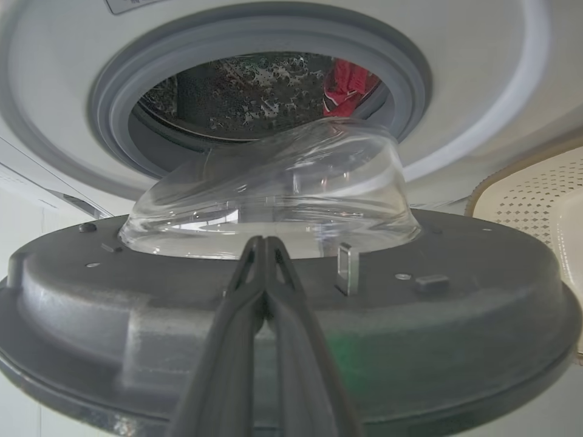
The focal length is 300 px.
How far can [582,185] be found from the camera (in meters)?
0.401

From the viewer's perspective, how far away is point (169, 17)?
0.562 feet

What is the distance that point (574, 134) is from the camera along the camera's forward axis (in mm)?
323

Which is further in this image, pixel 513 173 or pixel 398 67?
pixel 513 173

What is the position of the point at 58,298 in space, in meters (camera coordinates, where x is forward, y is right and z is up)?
(0.118, -0.105, -0.036)

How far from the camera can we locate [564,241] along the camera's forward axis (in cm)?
44.8

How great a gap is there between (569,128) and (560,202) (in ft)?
0.570

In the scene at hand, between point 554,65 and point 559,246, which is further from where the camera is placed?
point 559,246

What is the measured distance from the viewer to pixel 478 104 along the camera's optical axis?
11.12 inches

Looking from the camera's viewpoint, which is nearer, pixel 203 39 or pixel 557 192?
pixel 203 39

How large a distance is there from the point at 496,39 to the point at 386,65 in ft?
0.226

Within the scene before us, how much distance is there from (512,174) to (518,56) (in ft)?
0.636

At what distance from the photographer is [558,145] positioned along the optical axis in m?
0.341

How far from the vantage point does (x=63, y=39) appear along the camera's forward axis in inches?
6.73

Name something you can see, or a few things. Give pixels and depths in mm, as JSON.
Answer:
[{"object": "washing machine", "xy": [472, 91], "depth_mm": 268}]

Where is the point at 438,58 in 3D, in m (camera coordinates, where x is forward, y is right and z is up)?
(0.237, 0.106, 0.116)

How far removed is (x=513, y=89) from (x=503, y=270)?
179mm

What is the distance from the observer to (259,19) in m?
0.185
